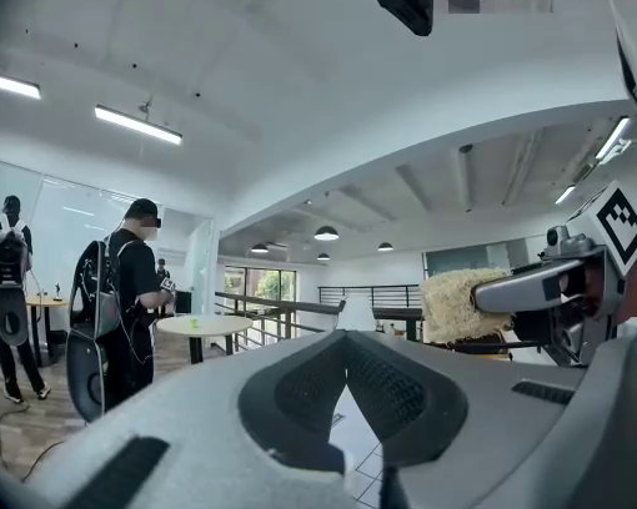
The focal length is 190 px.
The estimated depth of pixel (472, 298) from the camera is 14.1 centimetres.
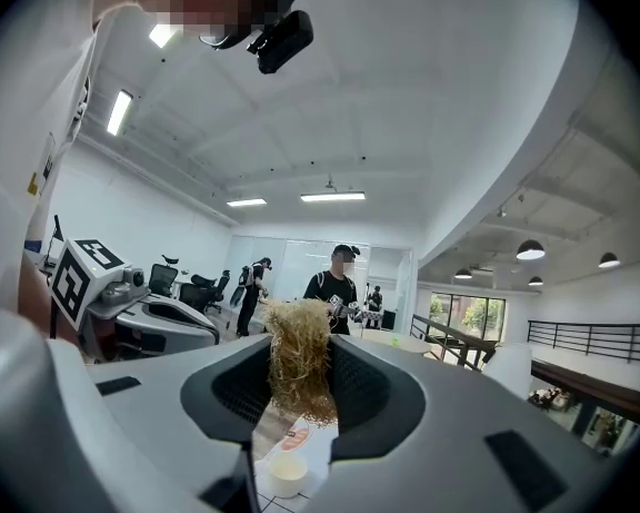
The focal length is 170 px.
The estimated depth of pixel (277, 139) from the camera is 280.2 centimetres.
